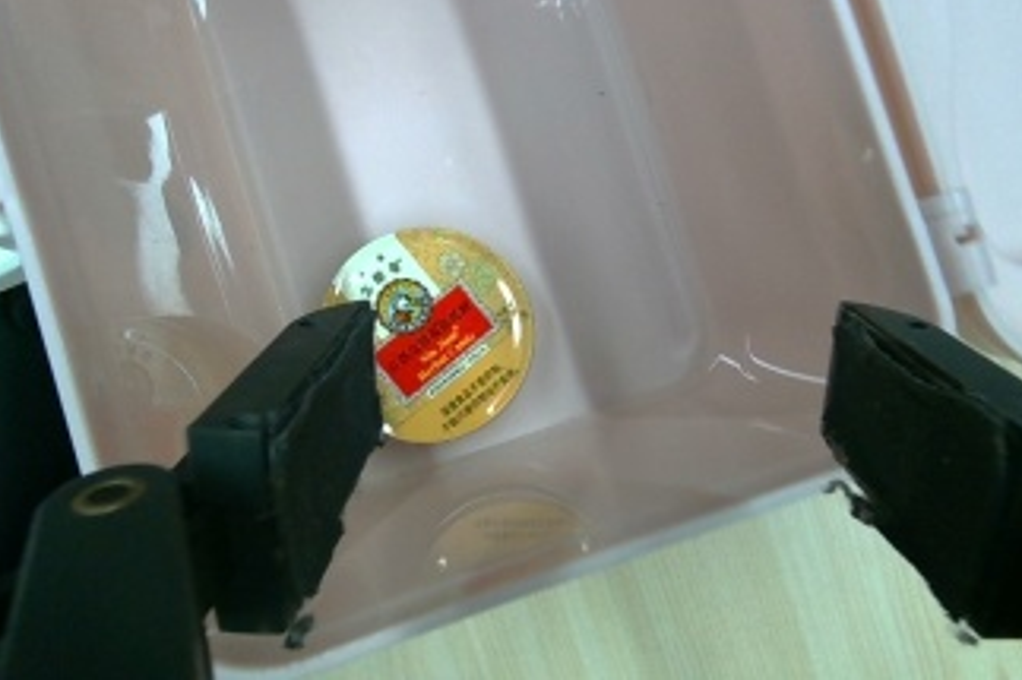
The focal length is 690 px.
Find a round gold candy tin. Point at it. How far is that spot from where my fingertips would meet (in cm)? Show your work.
Where the fingertips would meet: pixel (594, 340), depth ≈ 11.2 cm
Round gold candy tin: pixel (441, 289), depth ≈ 22.3 cm
Forward = object depth − fingertip depth = 22.3 − 11.2 = 11.1 cm
Right of the fingertips ≈ -4.1 cm
Down from the fingertips ≈ -1.0 cm
Total distance = √(forward² + right² + down²) = √(11.1² + (-4.1)² + (-1.0)²) = 11.9 cm
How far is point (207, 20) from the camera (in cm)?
24.3
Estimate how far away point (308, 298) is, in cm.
24.4
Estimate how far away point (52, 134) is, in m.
0.138
